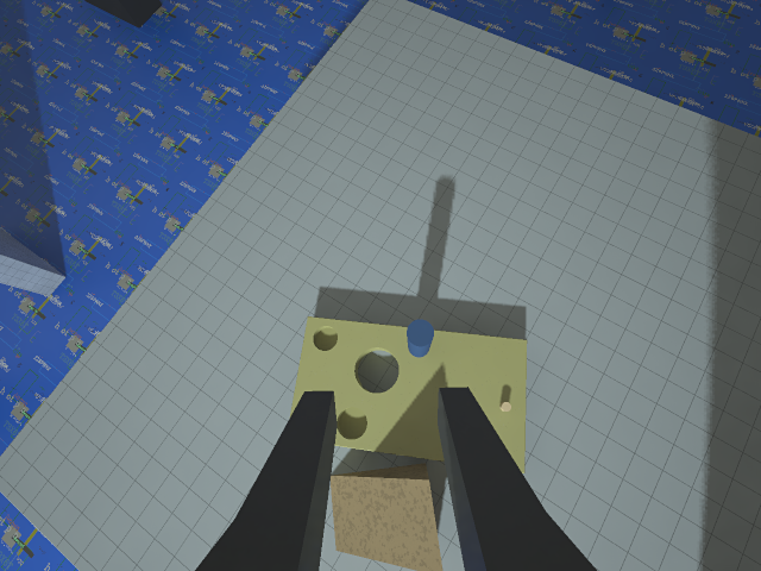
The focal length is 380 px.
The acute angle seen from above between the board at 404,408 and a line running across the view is 7 deg.
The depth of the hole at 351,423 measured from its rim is 1.0 centimetres.
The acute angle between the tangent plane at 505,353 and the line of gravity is 90 deg.
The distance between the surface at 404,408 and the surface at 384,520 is 7.7 centimetres.
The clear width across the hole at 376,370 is 3.7 centimetres.
